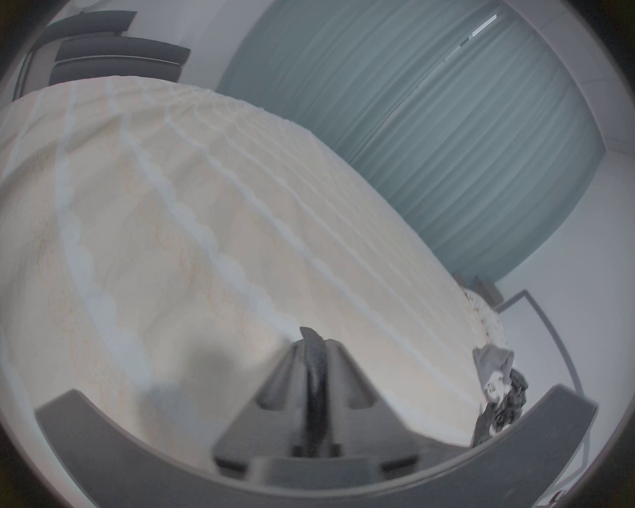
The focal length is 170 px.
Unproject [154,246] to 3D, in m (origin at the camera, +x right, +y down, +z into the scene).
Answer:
(-0.102, -0.004, 0.084)

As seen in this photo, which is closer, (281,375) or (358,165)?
(281,375)

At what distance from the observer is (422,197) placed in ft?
3.942

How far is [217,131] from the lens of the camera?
0.739 ft

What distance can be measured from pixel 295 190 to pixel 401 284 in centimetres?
24.6

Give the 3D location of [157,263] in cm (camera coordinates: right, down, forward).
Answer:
(-9.6, 0.6, 8.1)

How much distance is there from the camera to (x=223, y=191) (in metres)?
0.156

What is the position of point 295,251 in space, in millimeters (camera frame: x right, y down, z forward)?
(-21, -2, 172)

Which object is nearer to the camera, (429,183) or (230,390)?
(230,390)

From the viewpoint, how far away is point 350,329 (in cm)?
15.1

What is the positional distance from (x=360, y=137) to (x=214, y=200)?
1389mm

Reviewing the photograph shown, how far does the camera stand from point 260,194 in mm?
193

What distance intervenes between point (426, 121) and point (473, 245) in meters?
1.090

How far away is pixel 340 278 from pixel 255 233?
3.95 inches

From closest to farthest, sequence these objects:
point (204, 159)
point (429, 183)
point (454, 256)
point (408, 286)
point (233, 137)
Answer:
point (204, 159), point (233, 137), point (408, 286), point (429, 183), point (454, 256)

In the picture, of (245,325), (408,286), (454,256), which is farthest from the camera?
(454,256)

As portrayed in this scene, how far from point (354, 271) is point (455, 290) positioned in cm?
95.4

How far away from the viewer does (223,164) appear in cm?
18.2

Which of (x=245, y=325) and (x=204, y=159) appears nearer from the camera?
(x=245, y=325)

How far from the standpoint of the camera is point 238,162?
0.676ft

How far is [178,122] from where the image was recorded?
0.173m

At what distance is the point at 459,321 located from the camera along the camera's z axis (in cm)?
47.1

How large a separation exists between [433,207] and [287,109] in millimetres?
1459
